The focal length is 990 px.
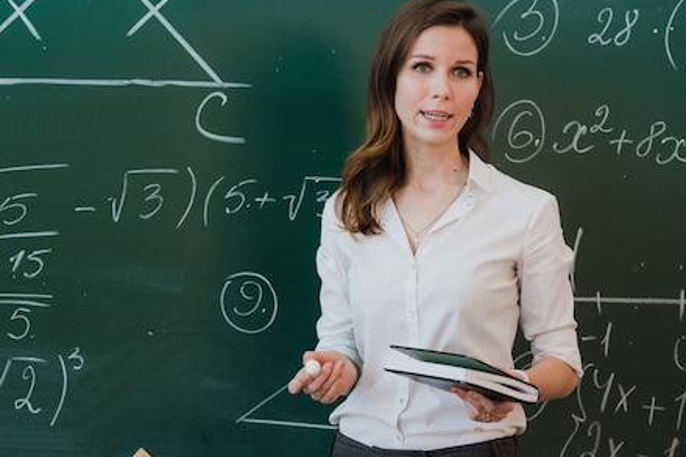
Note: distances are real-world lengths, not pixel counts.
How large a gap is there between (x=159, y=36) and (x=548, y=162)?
38.8 inches

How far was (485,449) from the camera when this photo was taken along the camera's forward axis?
1.57m

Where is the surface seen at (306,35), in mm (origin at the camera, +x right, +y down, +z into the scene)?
(-88, -464, 2382)

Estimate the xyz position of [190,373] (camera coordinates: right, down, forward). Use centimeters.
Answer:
(-36, 35, 236)

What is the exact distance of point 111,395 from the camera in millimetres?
2339

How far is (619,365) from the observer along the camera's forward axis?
2441 mm

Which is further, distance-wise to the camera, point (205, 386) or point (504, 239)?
point (205, 386)

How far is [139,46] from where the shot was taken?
234 cm

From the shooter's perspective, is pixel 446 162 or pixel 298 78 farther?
pixel 298 78

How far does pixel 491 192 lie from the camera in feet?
5.44

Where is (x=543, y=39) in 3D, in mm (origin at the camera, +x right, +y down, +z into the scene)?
(485, -457, 2430)

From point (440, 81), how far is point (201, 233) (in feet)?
2.96

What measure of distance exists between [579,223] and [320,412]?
78 cm

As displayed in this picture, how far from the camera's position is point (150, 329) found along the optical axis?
92.5 inches

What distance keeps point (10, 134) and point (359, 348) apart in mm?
1080

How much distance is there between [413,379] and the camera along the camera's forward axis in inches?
59.7

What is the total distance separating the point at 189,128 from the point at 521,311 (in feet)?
3.36

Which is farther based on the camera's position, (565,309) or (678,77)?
(678,77)

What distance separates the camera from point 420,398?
1.60 metres

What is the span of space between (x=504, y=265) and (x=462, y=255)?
0.23ft

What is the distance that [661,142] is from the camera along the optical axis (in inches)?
96.4
